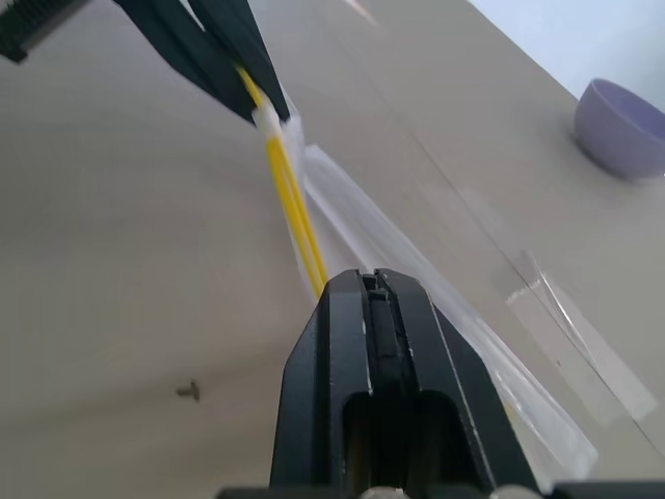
[request] Give me the direct distance from the spot at (413,193) to the spot at (562,107). Report lengths in cm. Roughly is fine. Digits only.
[reply] 40
[request] How far does the camera sit from the spot at (413,193), in cm? Roughly is fine. Digits only.
[reply] 26
[request] Report the depth difference of the spot at (584,450) with respect to the spot at (57,429). Report lengths in cm. Roughly is fine. Digits only.
[reply] 7
